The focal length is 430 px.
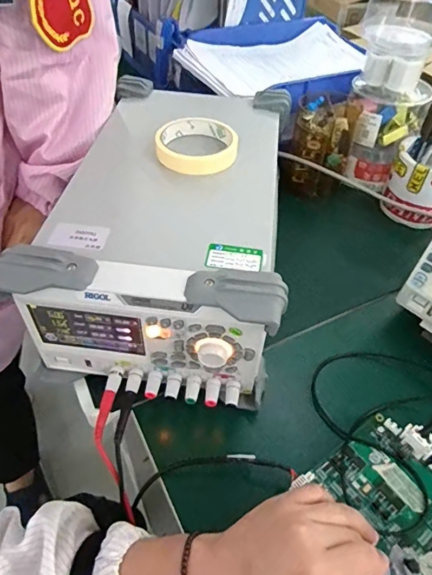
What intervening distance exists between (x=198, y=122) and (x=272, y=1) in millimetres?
498

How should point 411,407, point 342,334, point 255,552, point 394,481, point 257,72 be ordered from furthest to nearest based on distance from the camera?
point 257,72
point 342,334
point 411,407
point 394,481
point 255,552

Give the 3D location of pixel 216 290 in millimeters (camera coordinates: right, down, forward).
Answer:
(0, 2, 342)

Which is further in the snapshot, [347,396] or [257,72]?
[257,72]

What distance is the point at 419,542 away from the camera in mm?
364

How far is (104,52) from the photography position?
56.5 centimetres

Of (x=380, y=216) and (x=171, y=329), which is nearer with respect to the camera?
(x=171, y=329)

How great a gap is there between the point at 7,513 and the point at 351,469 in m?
0.320

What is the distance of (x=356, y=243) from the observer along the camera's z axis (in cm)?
66.5

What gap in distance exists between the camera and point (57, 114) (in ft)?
1.827

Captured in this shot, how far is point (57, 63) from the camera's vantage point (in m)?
0.529

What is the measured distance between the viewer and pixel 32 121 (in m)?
0.555

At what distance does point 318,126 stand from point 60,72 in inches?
13.84

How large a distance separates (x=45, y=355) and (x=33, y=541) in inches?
6.55

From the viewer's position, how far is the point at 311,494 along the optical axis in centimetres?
33.7

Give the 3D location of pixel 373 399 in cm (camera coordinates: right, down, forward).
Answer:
(16.5, 11.7, 45.3)

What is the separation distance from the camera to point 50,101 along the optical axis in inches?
21.43

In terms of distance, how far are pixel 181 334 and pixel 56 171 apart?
0.331 m

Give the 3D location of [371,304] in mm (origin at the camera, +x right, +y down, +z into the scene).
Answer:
(199, 22, 554)

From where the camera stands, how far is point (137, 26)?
3.329 feet

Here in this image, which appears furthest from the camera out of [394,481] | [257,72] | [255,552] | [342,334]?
[257,72]

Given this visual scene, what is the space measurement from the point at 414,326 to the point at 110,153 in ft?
1.370

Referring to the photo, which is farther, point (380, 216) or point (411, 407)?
point (380, 216)
